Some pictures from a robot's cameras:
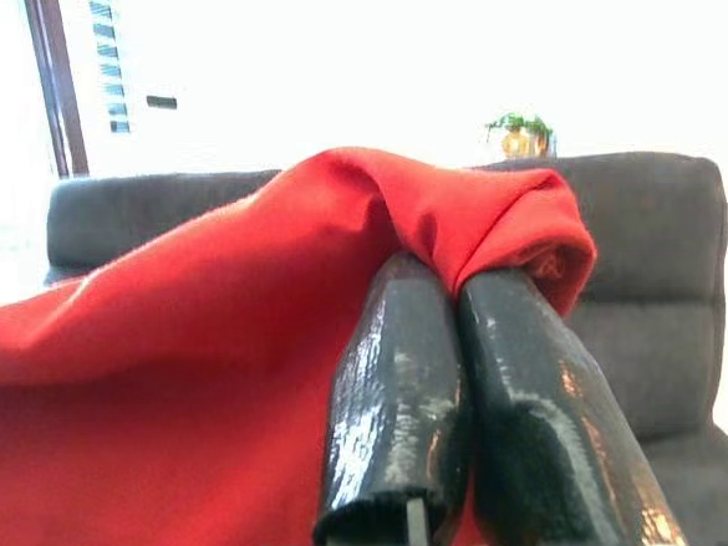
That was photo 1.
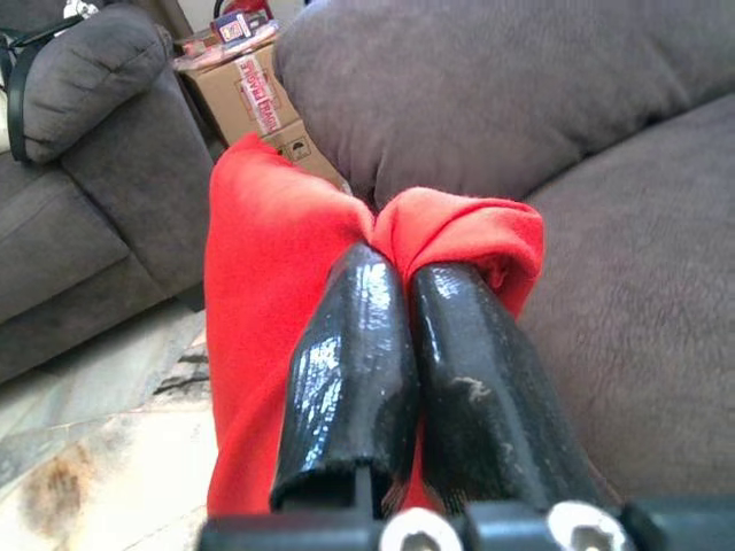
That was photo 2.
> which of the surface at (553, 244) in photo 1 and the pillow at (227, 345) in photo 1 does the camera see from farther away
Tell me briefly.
The pillow at (227, 345) in photo 1.
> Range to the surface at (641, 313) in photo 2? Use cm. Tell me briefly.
That's 21.1cm.
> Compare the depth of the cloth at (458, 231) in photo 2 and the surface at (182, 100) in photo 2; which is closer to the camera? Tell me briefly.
The cloth at (458, 231) in photo 2.
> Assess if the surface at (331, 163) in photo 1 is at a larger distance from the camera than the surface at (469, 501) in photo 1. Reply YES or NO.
YES
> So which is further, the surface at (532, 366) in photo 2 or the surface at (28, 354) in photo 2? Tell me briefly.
The surface at (28, 354) in photo 2 is further.
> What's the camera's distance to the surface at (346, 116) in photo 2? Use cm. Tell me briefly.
The camera is 33.5cm from the surface at (346, 116) in photo 2.
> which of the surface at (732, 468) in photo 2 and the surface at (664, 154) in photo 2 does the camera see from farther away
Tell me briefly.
My answer is the surface at (664, 154) in photo 2.
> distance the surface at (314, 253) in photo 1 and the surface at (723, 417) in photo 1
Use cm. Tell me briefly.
About 80.0cm, straight-line.
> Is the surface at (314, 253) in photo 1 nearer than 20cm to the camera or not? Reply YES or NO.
YES
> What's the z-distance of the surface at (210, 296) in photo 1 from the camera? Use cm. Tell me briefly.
The depth is 8.9cm.
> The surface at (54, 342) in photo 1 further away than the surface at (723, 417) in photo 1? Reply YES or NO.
NO
